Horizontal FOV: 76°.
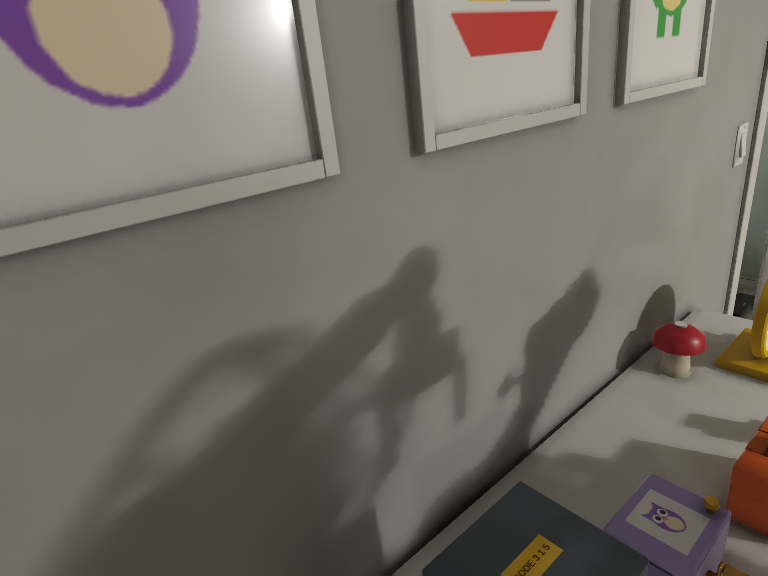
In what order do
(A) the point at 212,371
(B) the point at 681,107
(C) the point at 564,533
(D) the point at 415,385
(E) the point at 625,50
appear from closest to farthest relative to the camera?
(A) the point at 212,371
(C) the point at 564,533
(D) the point at 415,385
(E) the point at 625,50
(B) the point at 681,107

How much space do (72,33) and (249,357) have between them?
12.89 inches

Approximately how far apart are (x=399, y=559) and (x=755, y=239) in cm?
320.9

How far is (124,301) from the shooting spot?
44.4 centimetres

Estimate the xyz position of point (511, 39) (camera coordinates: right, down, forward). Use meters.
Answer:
(0.177, -0.345, 0.686)

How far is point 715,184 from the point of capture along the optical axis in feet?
4.44

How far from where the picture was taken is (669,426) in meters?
1.00

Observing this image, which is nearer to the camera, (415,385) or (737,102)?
(415,385)

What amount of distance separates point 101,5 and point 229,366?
0.34 metres

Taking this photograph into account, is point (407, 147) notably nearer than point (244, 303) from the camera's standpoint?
No

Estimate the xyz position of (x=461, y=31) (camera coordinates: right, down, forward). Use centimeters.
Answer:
(9.8, -32.4, 62.3)

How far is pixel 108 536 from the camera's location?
0.48 meters

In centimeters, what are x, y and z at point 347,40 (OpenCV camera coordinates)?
(-3.9, -26.5, 53.0)

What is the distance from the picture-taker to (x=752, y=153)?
147.1 centimetres

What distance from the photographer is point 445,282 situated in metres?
0.72

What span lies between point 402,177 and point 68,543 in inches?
20.43

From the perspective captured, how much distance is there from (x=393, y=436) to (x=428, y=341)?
0.486ft

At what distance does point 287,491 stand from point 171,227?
35.7cm

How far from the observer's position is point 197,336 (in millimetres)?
496

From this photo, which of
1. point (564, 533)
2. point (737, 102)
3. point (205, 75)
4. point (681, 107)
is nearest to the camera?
point (205, 75)

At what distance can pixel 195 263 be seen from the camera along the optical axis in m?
0.48

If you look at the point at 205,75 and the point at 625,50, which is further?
the point at 625,50

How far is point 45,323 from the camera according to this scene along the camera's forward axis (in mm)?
409
